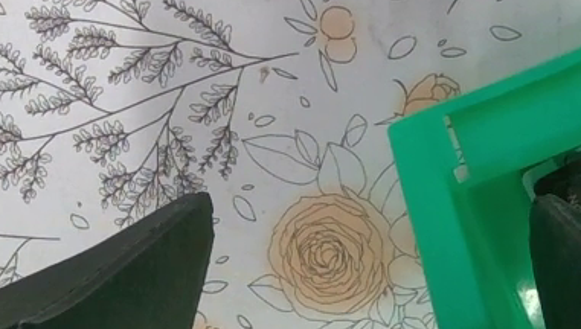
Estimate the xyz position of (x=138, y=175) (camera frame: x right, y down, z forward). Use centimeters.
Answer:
(-4.8, 0.3, 22.1)

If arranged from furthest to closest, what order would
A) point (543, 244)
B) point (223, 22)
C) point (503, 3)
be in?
point (223, 22) → point (503, 3) → point (543, 244)

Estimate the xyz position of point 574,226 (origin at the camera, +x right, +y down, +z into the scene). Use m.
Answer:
(0.052, 0.012, 0.115)

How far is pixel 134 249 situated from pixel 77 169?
4.86 inches

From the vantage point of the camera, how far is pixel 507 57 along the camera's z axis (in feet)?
0.613

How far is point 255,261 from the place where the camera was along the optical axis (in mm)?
214

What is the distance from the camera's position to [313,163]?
0.206m

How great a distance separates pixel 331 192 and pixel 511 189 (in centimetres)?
5.5

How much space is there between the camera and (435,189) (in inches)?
5.78

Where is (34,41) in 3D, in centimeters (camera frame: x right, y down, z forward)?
(-8.2, -4.0, 22.4)

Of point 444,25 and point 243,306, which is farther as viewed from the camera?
point 243,306

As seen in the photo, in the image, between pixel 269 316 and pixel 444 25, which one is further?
pixel 269 316

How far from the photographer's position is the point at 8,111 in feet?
0.754

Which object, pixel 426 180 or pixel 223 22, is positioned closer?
pixel 426 180

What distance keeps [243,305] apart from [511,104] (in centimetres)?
11.0

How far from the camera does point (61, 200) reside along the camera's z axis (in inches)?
9.01

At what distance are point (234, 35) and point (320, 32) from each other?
2.8cm

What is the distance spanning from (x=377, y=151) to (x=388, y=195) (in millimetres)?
14

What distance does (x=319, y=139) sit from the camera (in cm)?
20.4

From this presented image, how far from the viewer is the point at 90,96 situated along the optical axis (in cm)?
22.2

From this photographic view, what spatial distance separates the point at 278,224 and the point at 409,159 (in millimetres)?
66

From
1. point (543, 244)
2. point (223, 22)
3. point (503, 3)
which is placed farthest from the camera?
point (223, 22)

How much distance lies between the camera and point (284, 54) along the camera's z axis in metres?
0.204
